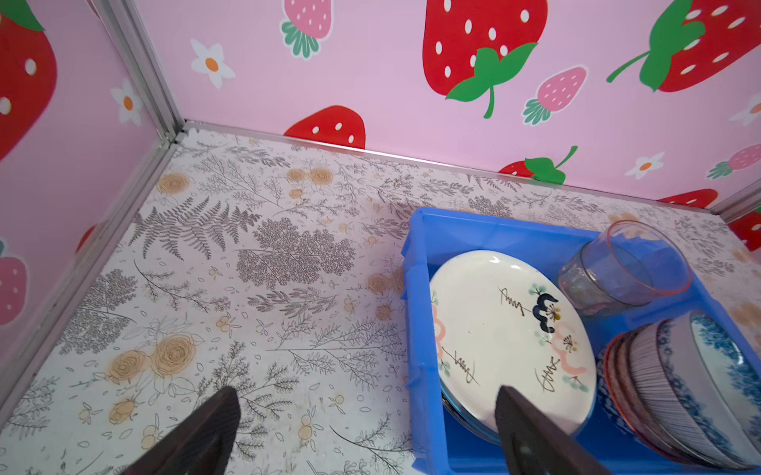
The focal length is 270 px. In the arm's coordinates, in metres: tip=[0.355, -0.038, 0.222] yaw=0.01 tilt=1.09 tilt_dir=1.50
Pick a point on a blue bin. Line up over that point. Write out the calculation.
Blue bin: at (445, 233)
Going straight down, the gripper lands at: (335, 435)
Error right in the image ≈ 0.120 m
Error up in the image ≈ 0.195 m
Image right, in the arm's axes = (cos(yaw), sin(yaw)) = (cos(0.01), sin(0.01)) = (1.000, 0.010)
Image up, in the arm's axes = (-sin(yaw), cos(yaw)) = (-0.010, 1.000)
Move = error right × image right + error up × image up = 0.120 × (1.000, 0.010) + 0.195 × (-0.010, 1.000) = (0.118, 0.196) m
Target = tip + move = (0.355, -0.038) + (0.118, 0.196) = (0.473, 0.158) m
Distance to move = √(0.118² + 0.196²) = 0.229 m
Already lined up (within 0.02 m)? 0.229 ≥ 0.02, so no
